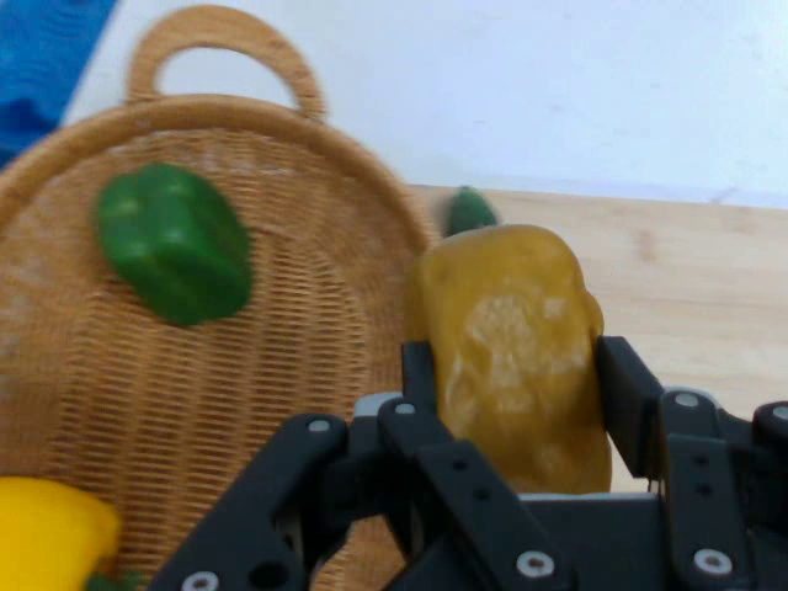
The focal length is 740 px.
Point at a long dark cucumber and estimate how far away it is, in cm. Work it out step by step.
Location: (469, 209)
Edges: (444, 214), (488, 203)
Size in pixels = √((488 − 444)² + (214 − 203)²) = 45 px
True size ≈ 2.8 cm
Distance from the camera = focal length × true size ÷ size in pixels = 740 × 2.8 ÷ 45 = 46.0 cm
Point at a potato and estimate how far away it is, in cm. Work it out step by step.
Location: (510, 350)
Edges: (435, 363), (595, 354)
Size in pixels = √((595 − 435)² + (363 − 354)²) = 160 px
True size ≈ 4.0 cm
Distance from the camera = focal length × true size ÷ size in pixels = 740 × 4.0 ÷ 160 = 18.5 cm
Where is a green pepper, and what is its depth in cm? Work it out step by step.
Location: (175, 244)
Edges: (115, 176), (238, 311)
Size in pixels = √((238 − 115)² + (311 − 176)²) = 183 px
True size ≈ 9.9 cm
Distance from the camera = focal length × true size ÷ size in pixels = 740 × 9.9 ÷ 183 = 40.0 cm
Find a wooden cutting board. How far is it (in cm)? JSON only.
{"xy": [690, 270], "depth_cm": 47.6}
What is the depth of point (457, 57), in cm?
54.3
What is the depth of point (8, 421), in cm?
40.9
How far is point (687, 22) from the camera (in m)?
0.563
